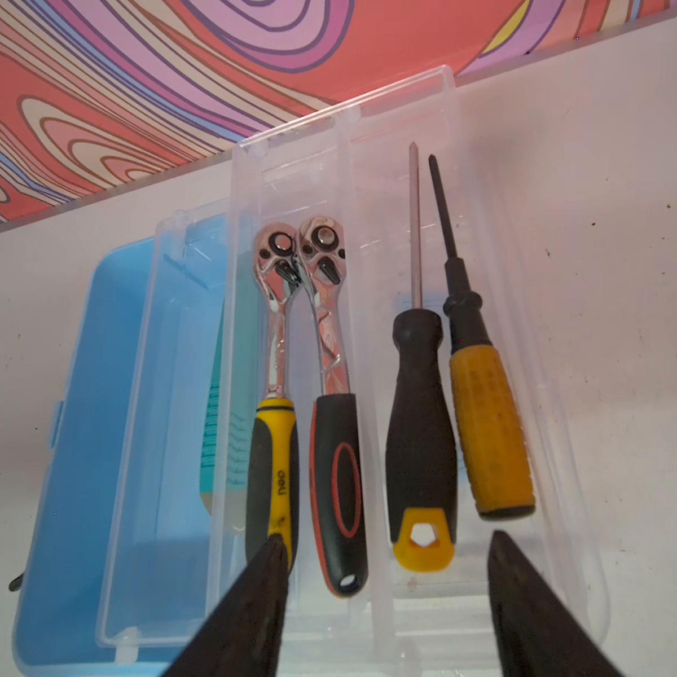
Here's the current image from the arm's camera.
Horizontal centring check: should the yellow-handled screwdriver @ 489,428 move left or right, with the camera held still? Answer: Left
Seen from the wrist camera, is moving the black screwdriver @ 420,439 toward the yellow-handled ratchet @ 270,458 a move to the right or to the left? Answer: Left
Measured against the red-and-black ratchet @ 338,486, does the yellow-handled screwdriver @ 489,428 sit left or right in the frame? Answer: Right
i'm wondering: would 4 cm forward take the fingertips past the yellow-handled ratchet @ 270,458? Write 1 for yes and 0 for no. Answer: 0
